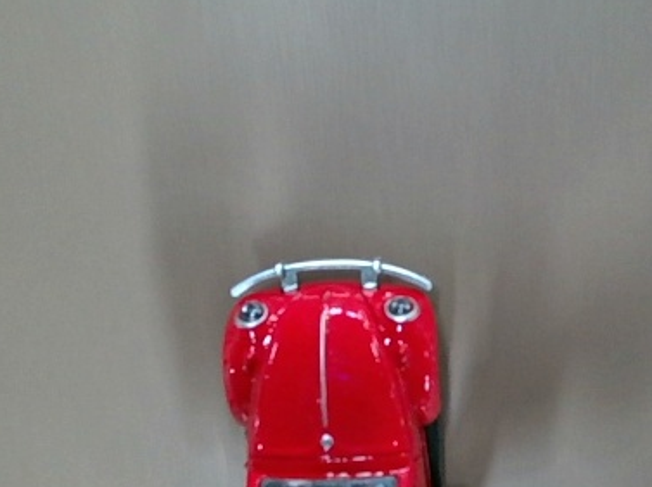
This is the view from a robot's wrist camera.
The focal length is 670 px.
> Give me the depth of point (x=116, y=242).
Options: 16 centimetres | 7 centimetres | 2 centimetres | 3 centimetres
16 centimetres
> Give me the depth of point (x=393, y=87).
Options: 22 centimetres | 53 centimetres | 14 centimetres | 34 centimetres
14 centimetres
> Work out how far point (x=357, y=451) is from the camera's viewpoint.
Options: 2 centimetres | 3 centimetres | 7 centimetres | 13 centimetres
13 centimetres
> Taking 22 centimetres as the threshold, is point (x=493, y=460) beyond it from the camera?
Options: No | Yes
No
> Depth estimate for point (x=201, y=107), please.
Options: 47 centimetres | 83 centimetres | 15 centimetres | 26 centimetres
15 centimetres
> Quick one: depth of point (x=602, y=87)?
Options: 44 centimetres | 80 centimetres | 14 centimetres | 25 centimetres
14 centimetres
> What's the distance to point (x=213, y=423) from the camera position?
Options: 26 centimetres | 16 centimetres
16 centimetres
